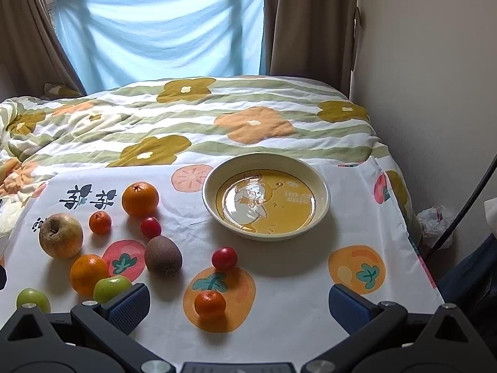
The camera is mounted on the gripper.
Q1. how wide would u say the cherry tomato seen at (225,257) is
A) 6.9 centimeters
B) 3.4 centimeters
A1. B)

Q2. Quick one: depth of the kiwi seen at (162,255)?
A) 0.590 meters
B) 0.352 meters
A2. B)

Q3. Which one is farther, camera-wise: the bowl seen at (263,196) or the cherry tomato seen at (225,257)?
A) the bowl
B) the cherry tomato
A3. A)

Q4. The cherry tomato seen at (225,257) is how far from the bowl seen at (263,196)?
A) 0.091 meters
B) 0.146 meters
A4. B)

